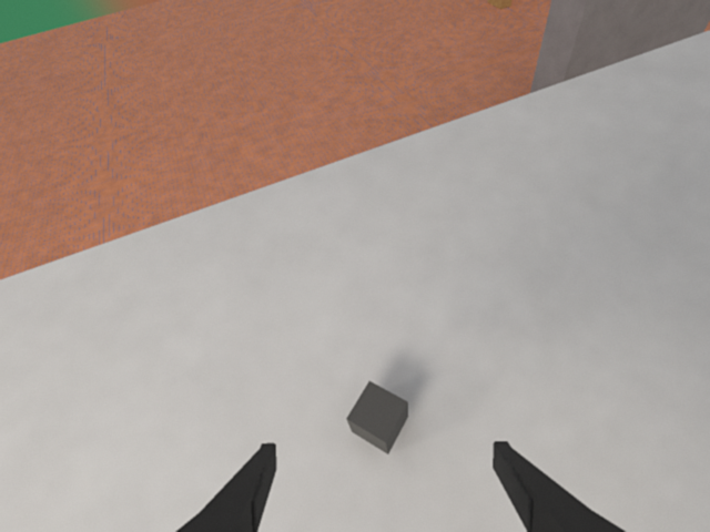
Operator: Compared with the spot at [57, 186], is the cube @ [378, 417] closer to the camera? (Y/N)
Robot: Y
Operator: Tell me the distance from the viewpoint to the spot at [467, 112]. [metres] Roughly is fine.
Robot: ~2.01m
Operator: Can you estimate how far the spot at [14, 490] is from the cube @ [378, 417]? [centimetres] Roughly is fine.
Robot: ~24cm
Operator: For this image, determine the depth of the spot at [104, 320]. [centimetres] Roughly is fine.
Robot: ~33cm
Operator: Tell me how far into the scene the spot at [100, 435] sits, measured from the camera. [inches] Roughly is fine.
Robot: ~11in
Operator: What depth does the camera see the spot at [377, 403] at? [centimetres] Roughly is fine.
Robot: ~24cm
